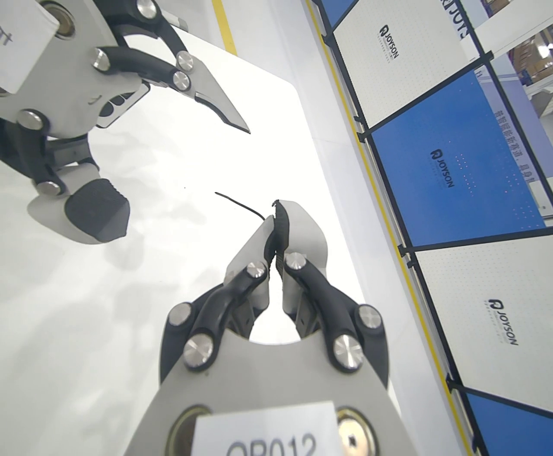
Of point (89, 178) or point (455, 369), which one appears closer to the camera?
point (89, 178)

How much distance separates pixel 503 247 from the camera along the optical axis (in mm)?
1613

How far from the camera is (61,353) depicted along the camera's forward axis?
0.612 feet

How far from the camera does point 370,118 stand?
2.28 meters

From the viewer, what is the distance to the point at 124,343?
0.711 ft

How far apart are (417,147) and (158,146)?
238.3 cm

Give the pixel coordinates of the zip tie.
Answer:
[239,204]

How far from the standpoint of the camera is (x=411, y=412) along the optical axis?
1.55 m

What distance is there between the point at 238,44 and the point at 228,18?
22.9cm

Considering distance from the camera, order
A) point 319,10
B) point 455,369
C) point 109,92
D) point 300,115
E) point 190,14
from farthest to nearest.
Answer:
point 319,10
point 455,369
point 190,14
point 300,115
point 109,92

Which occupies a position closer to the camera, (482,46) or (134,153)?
(134,153)

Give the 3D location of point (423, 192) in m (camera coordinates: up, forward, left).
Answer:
(0.239, 1.998, -1.462)

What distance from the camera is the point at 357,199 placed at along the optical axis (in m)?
1.96

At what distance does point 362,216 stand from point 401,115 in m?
1.15

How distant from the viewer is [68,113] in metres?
0.10

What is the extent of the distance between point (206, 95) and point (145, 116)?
262 millimetres

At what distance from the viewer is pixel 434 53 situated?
5.883ft

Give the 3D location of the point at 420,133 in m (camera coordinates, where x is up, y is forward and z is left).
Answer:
(0.826, 1.949, -1.398)
